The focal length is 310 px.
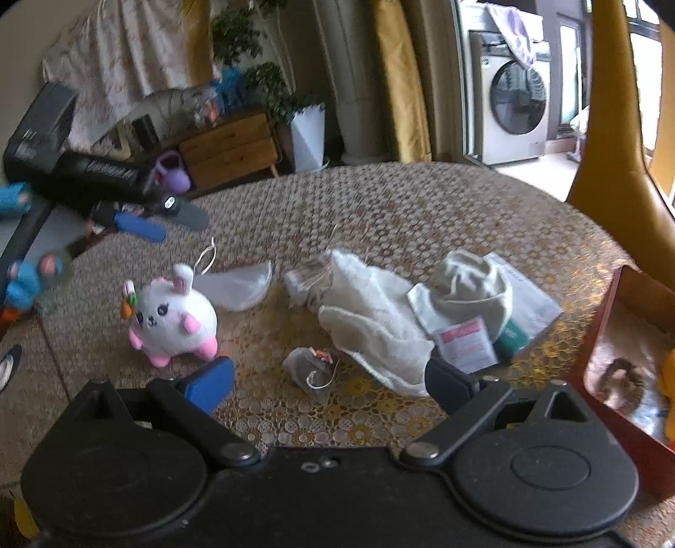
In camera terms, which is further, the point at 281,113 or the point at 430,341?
the point at 281,113

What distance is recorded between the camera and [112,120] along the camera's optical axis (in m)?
1.37

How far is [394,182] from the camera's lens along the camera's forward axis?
1.807 ft

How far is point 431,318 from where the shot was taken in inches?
11.60

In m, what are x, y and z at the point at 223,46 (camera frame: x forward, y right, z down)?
(1.257, -0.595, -1.317)

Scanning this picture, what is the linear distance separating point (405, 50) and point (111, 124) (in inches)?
68.54

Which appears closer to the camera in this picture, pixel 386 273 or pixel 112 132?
pixel 386 273

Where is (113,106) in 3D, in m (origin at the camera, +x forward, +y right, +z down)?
(1.309, -1.329, -1.097)

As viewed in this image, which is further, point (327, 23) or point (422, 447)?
point (327, 23)

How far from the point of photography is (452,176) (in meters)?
0.53

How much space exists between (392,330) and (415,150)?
1534mm

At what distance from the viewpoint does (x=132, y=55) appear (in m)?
1.14

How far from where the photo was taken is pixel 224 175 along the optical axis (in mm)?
1631

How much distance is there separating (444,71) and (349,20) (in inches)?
21.68

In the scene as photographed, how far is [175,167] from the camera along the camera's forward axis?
155.9cm

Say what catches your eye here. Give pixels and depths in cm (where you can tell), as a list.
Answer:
- crumpled white cloth (371, 316): 28.7 cm
- brown scrunchie (624, 381)
- small grey mesh bag (310, 369)
- grey beanie (472, 282): 28.7 cm
- white plush bunny (170, 314): 29.2 cm
- wooden cabinet (228, 147): 154.2 cm

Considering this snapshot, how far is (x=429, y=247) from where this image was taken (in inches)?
15.89

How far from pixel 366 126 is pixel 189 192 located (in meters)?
1.09
